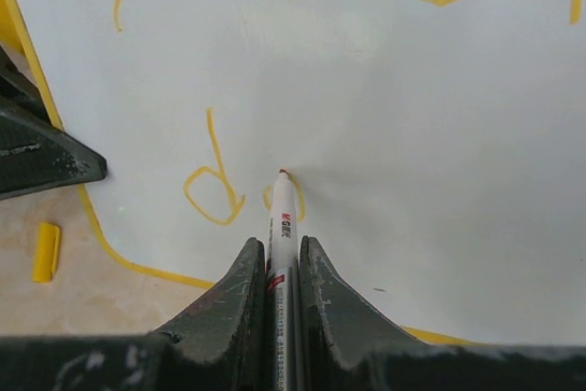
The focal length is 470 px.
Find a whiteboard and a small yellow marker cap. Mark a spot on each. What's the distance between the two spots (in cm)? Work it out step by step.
Whiteboard: pixel (506, 126), depth ≈ 16.2 cm
Small yellow marker cap: pixel (50, 233), depth ≈ 32.6 cm
Offset across the image ≈ 25.4 cm
Depth offset = 32.6 - 16.2 = 16.4 cm
Total distance = √(offset across the image² + depth offset²) = √(25.4² + 16.4²) = 30.2 cm
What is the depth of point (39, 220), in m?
0.341
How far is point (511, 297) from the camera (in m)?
0.201
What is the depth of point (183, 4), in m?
0.181
